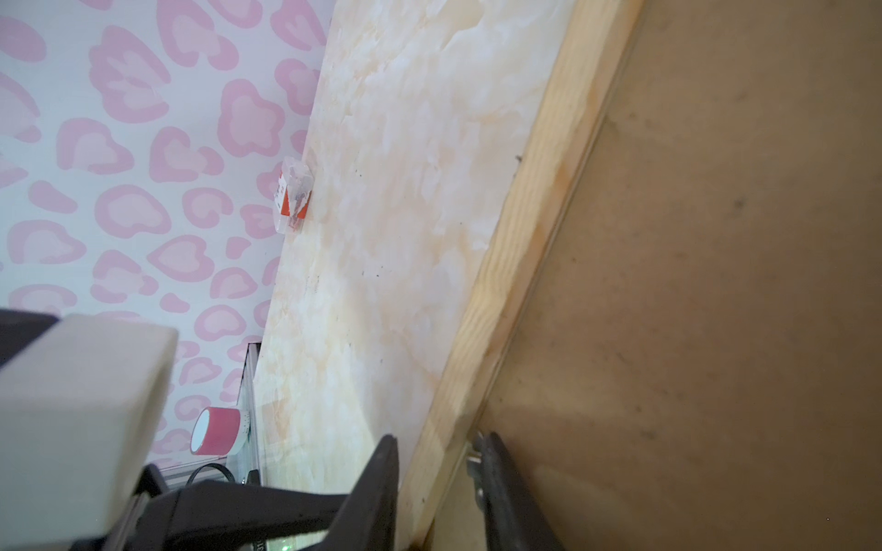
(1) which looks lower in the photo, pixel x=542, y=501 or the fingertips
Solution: pixel x=542, y=501
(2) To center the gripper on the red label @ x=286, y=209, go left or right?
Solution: left
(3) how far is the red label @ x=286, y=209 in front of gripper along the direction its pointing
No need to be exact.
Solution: roughly 27 centimeters
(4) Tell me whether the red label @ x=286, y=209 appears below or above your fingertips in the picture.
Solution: above
